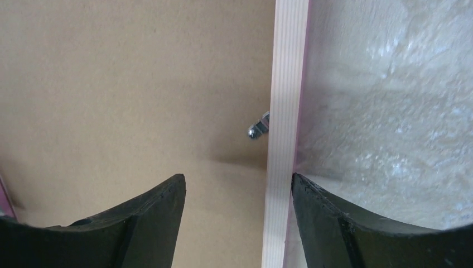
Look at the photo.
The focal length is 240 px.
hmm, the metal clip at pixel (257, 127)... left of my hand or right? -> right
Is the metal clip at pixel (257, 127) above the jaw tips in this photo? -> yes
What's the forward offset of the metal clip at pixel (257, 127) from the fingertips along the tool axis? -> approx. 2.9 centimeters
